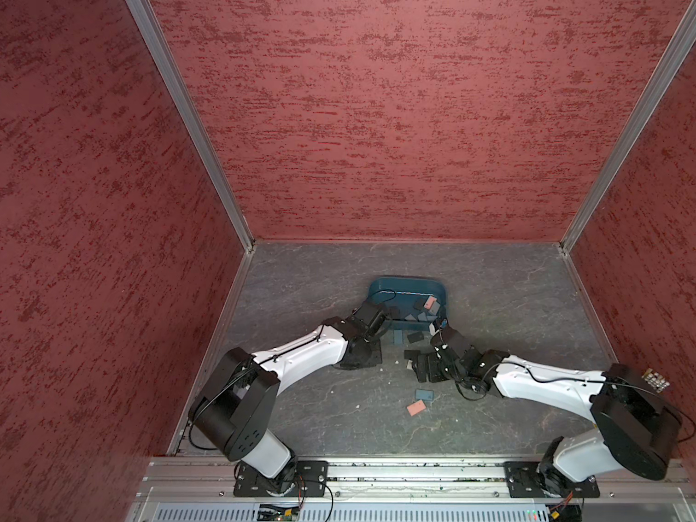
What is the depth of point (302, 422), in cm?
83.5
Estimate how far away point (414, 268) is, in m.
1.159
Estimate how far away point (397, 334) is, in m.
0.984
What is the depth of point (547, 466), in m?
0.659
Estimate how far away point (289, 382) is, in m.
0.517
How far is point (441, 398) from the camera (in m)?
0.877
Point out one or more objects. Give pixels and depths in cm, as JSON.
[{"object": "aluminium front rail", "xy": [348, 478], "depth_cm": 76.9}, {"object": "pink eraser", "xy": [418, 407], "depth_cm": 85.4}]
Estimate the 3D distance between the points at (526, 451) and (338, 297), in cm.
67.0
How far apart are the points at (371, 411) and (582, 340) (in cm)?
65.4
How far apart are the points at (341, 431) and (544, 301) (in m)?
0.731
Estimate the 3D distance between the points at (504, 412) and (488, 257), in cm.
54.1
